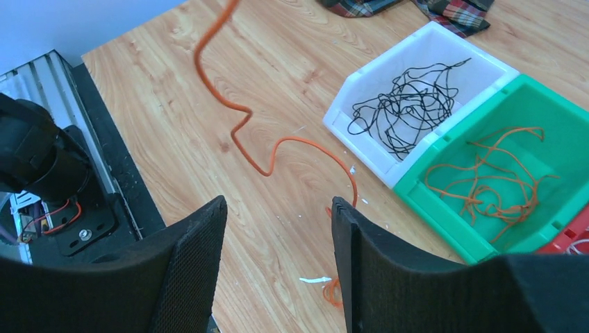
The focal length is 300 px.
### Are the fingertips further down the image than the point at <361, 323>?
no

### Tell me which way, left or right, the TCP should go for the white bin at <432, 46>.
right

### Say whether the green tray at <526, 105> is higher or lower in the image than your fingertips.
higher

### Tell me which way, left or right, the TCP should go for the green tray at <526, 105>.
right

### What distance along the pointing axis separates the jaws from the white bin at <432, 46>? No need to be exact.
27 cm

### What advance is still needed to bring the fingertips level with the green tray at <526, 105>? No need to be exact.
18 cm

